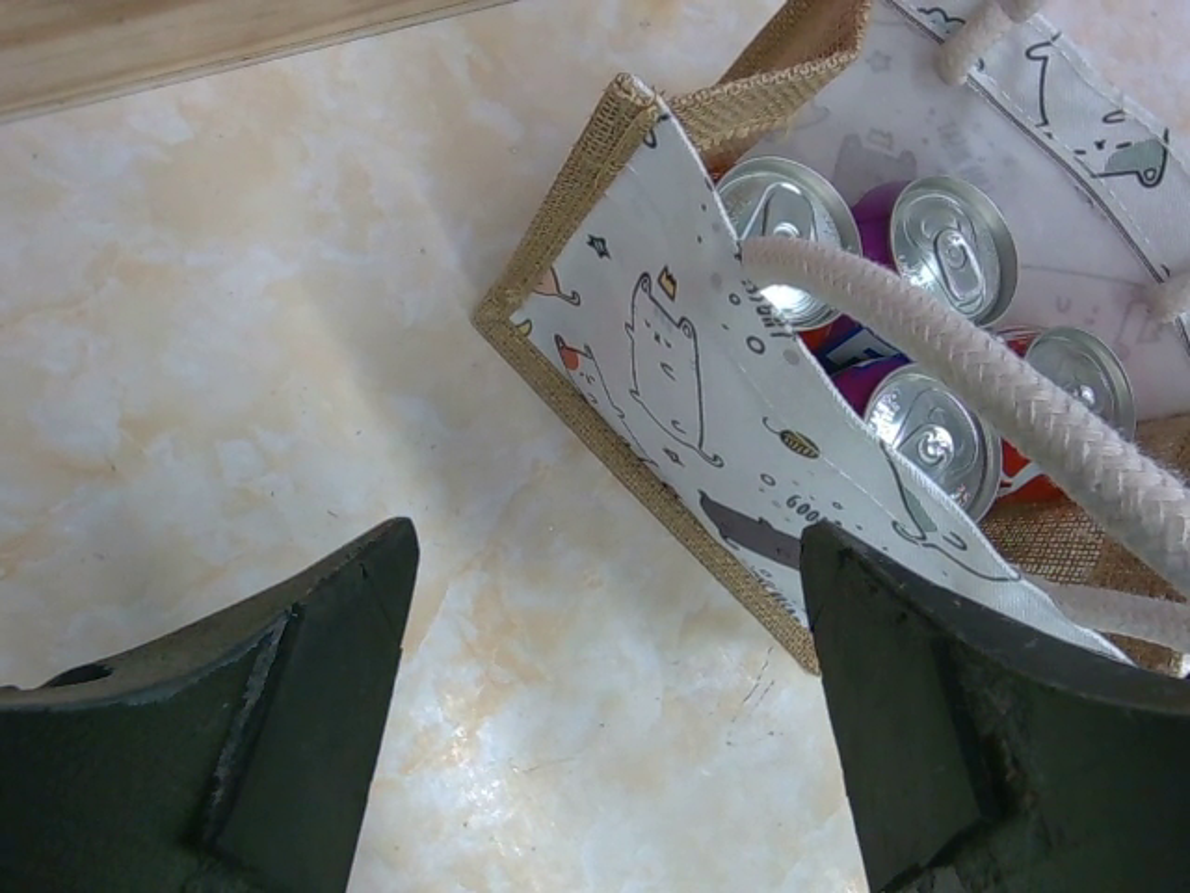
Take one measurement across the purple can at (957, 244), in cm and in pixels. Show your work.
True span ≈ 5.8 cm
Edges: (872, 192), (1016, 280)
Span in pixels = √((1016 − 872)² + (280 − 192)²) = 169 px
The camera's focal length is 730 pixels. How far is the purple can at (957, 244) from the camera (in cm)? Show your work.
Distance = focal length × true span ÷ span in pixels = 730 × 5.8 ÷ 169 = 25.1 cm
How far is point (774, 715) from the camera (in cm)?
31.6
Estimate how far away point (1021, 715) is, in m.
0.069
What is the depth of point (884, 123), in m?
0.261
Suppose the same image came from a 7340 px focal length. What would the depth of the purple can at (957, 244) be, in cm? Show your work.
Distance = focal length × true span ÷ span in pixels = 7340 × 5.8 ÷ 169 = 251.9 cm
